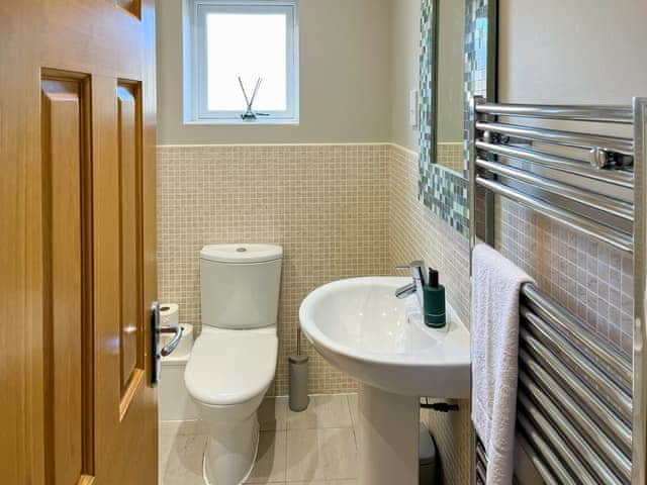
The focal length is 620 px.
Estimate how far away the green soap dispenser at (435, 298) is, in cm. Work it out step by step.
Opposite edges: (434, 268), (434, 328)
Actual span ≈ 17.0 cm
Span in the image = 328 − 268 = 60 px
Depth = focal length × actual span / span in the image = 620 × 17.0 / 60 = 175.7 cm
